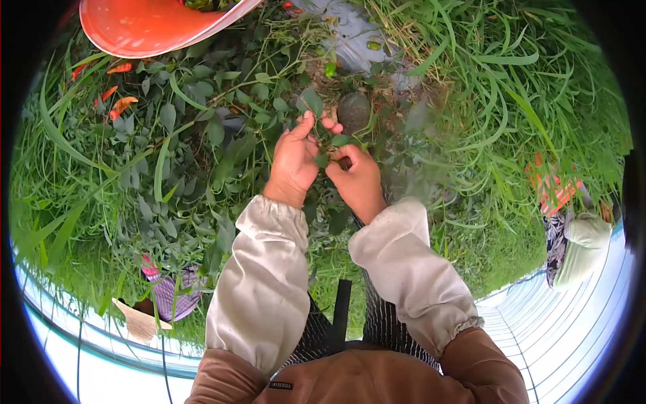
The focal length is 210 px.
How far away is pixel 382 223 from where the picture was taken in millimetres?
280

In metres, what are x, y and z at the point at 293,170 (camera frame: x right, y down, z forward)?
(-0.045, -0.048, 0.298)

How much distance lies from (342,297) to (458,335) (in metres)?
0.276

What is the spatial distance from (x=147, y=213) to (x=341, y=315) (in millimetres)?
449

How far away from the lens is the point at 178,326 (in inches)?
41.19

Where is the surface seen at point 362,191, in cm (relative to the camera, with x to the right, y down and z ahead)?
(5.7, -1.7, 30.4)

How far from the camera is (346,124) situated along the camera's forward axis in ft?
1.882

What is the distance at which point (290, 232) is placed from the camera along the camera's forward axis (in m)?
0.288

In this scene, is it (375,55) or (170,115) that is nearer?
(170,115)

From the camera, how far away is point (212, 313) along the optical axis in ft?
0.723

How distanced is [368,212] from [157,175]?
30.5 centimetres

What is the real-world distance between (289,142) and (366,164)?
0.121 metres

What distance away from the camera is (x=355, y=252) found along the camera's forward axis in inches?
13.28

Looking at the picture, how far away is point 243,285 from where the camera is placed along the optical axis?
0.790 ft

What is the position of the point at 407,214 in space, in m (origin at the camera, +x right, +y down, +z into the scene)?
(0.117, 0.016, 0.273)

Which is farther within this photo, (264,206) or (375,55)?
(375,55)

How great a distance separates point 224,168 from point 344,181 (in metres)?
0.192

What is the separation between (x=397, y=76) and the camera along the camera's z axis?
46.6 cm

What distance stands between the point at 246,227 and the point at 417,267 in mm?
243

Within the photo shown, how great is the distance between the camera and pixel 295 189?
0.303m
